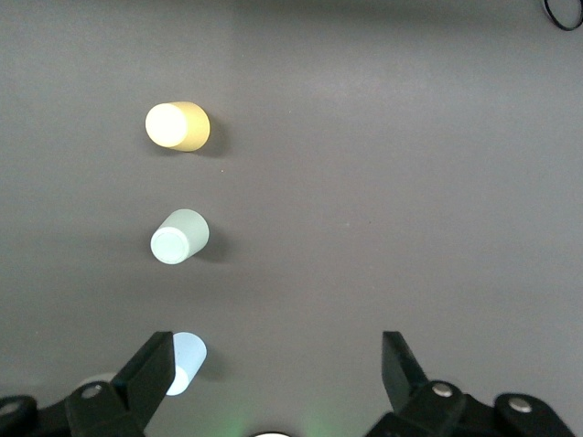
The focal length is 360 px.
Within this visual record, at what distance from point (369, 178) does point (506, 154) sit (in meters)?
0.225

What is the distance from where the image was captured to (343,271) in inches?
23.99

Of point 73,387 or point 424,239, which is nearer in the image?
point 424,239

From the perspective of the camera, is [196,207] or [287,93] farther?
[196,207]

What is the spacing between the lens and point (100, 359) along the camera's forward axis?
2.118 ft

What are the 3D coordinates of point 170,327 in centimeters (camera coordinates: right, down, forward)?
(-21.6, 19.6, 63.2)

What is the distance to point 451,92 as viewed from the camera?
543mm

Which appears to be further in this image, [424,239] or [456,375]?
[456,375]

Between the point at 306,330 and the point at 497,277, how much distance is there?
350 millimetres

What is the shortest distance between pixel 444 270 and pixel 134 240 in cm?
53.1

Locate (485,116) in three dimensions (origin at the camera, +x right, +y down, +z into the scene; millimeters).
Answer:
(306, -161, 552)

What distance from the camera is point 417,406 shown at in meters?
0.097

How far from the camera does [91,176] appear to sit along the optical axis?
0.570m

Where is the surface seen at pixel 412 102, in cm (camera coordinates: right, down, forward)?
(18.7, -18.0, 54.7)

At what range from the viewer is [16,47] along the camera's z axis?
524 millimetres

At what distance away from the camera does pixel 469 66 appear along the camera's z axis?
0.534m

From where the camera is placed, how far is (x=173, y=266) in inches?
23.84

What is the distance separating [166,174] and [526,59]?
0.587 m

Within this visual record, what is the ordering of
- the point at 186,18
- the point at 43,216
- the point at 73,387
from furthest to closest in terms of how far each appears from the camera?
the point at 73,387 → the point at 43,216 → the point at 186,18

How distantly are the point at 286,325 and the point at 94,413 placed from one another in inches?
21.80

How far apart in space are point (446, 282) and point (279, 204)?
32.3cm

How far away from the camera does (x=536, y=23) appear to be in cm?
52.2

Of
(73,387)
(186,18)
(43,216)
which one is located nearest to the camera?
(186,18)
